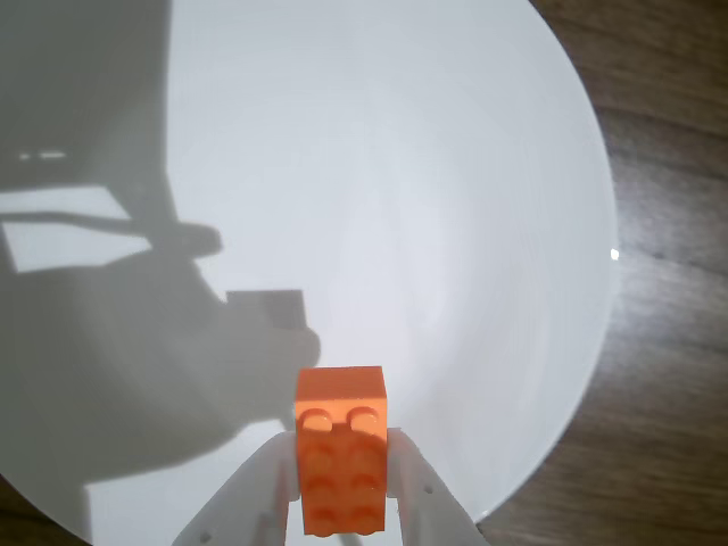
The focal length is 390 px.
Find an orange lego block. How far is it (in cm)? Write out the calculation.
Location: (355, 437)
Edges: (297, 453), (385, 450)
Size in pixels = √((385 − 297)² + (453 − 450)²) = 88 px
Real size ≈ 1.9 cm
Distance = focal length × real size ÷ size in pixels = 390 × 1.9 ÷ 88 = 8.4 cm
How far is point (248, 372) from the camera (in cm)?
12.4
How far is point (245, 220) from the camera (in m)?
0.116
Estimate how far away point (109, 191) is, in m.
0.113
